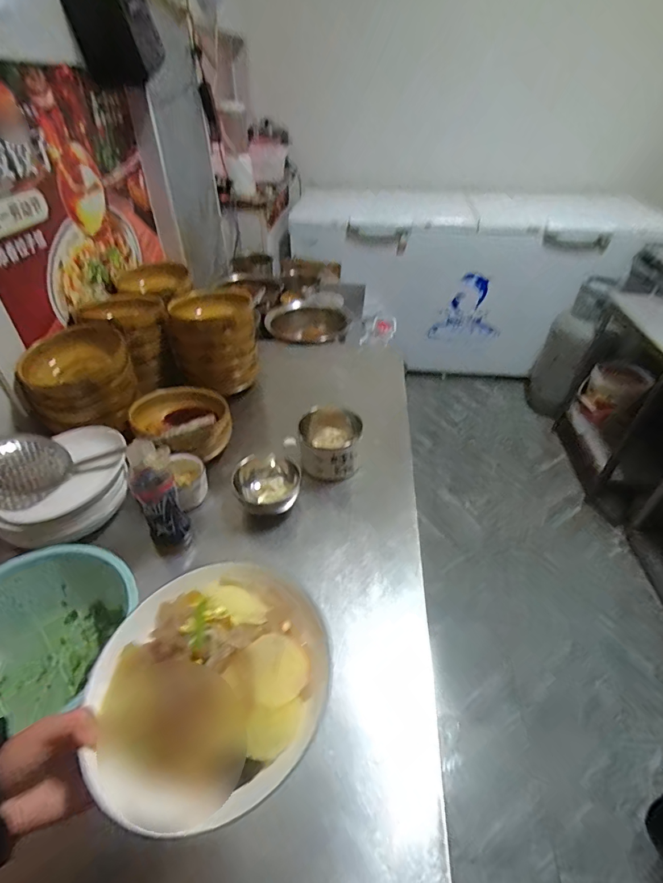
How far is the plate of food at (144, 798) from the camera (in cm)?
35.2
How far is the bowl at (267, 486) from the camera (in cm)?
81.3
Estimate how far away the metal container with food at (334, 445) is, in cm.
89.1
